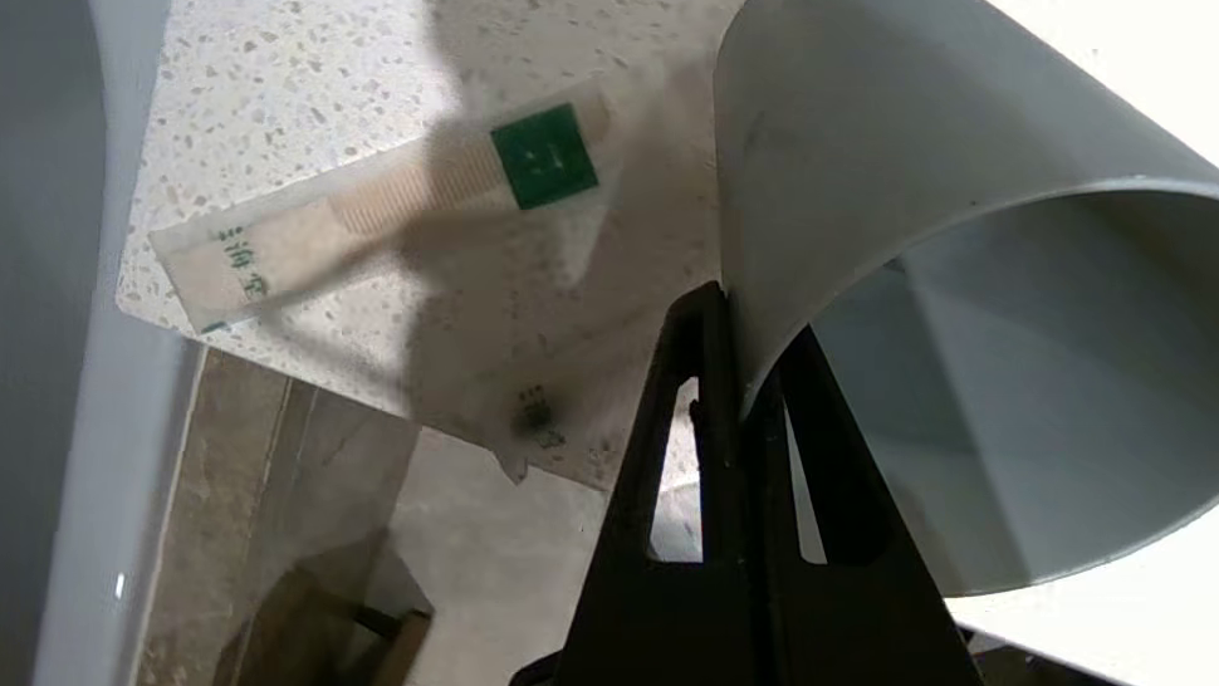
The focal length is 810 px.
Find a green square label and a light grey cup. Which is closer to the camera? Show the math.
Green square label: pixel (543, 156), depth ≈ 26.8 cm
Light grey cup: pixel (1068, 304), depth ≈ 15.0 cm
Comparison: 15.0 < 26.8
Answer: light grey cup
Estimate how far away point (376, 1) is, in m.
0.257
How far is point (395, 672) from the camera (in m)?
1.387
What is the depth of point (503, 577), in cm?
150.2
